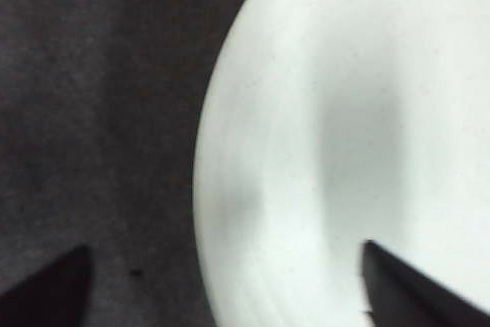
[request] left or right of the jaws: the white plate located at (374, 104)
[reply] right
[request] The white plate located at (374, 104) is how far from the camera?
[reply] 15.6 cm
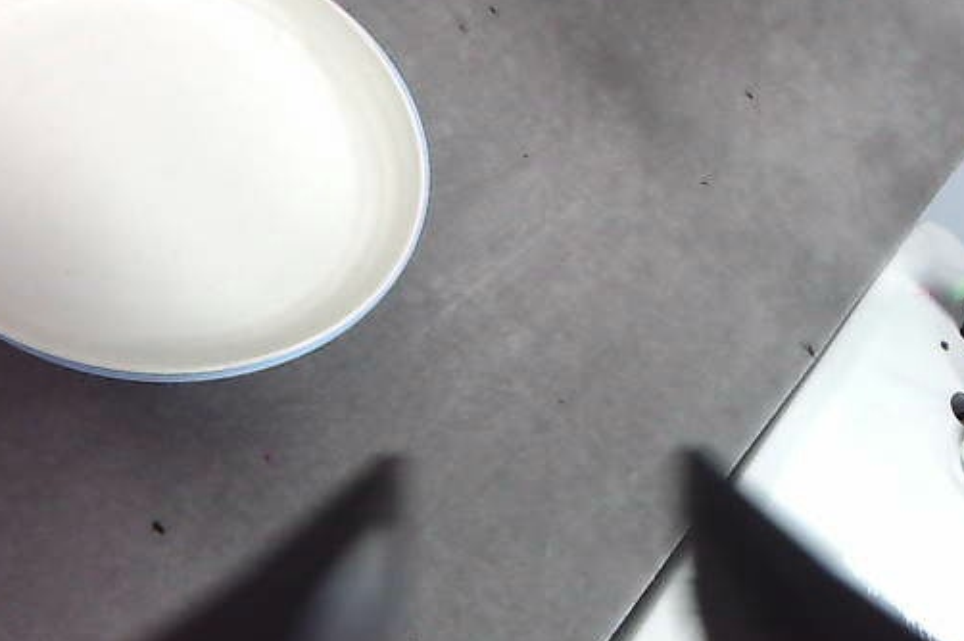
[request] left or right of the jaws: the white plate located at (173, 150)
[reply] left
[request] The white plate located at (173, 150) is how far from the camera?
[reply] 32.5 cm
